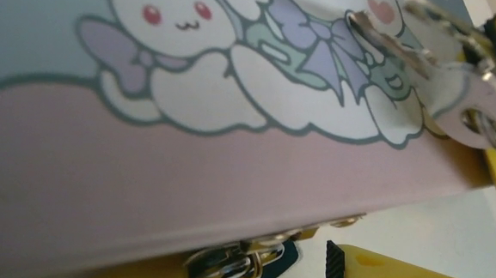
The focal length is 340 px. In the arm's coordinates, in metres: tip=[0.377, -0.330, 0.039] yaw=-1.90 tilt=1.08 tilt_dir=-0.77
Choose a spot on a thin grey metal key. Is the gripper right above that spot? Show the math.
Thin grey metal key: pixel (416, 59)
Spot straight below the gripper: (225, 268)
Gap right in the image ≈ -0.012 m (as if seen from straight overhead; perspective puts the point's pixel right of the landing spot)
Gap up in the image ≈ 0.026 m
Image right, in the arm's axes = (cos(yaw), sin(yaw)) = (cos(-1.90), sin(-1.90)) = (-0.323, -0.946)
Image up, in the arm's axes = (-sin(yaw), cos(yaw)) = (0.946, -0.323)
Move = gap right · image right + gap up · image up = -0.012 · (-0.323, -0.946) + 0.026 · (0.946, -0.323) = (0.028, 0.003) m
New position = tip + move = (0.377, -0.330) + (0.028, 0.003) = (0.405, -0.327) m
Distance to move = √(0.028² + 0.003²) = 0.028 m
Lined up (within 0.02 m)? 0.028 ≥ 0.02, so no
